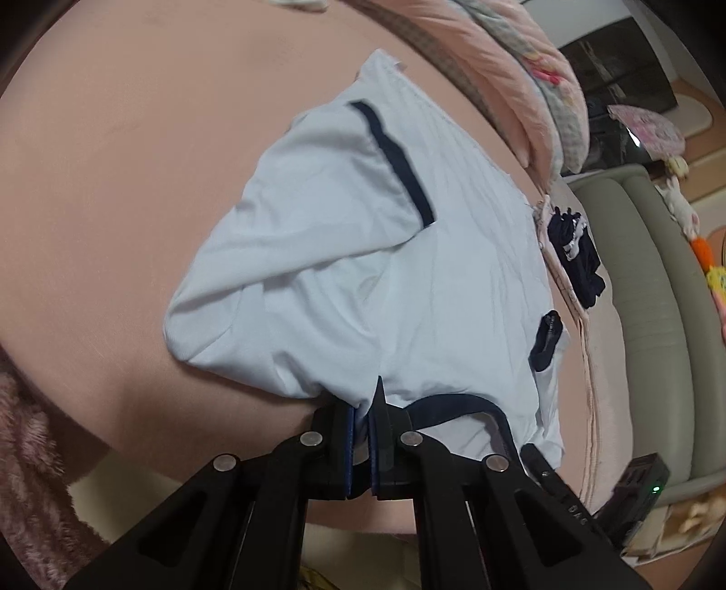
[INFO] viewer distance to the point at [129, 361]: 80 millimetres.
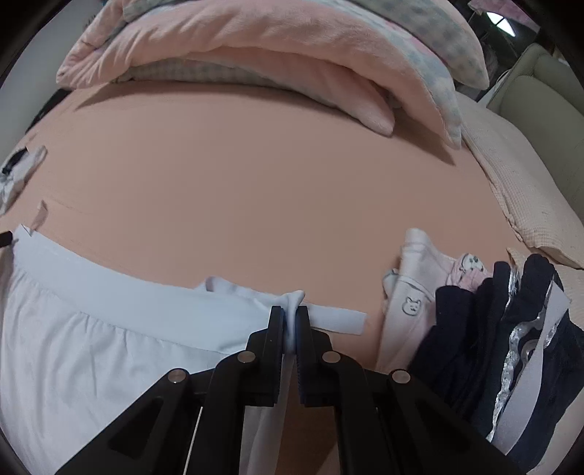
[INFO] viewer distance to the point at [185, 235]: 151 millimetres.
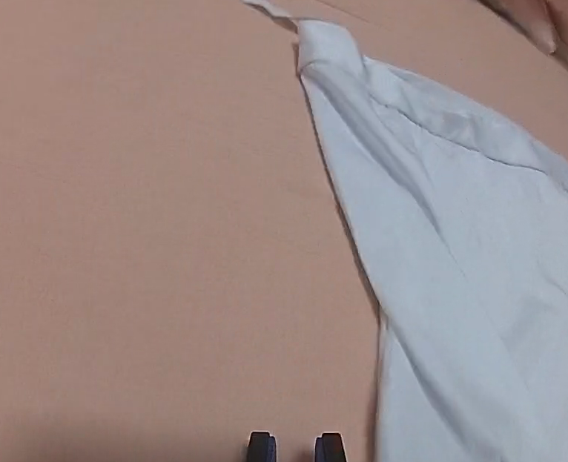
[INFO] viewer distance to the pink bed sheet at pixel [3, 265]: 119 millimetres.
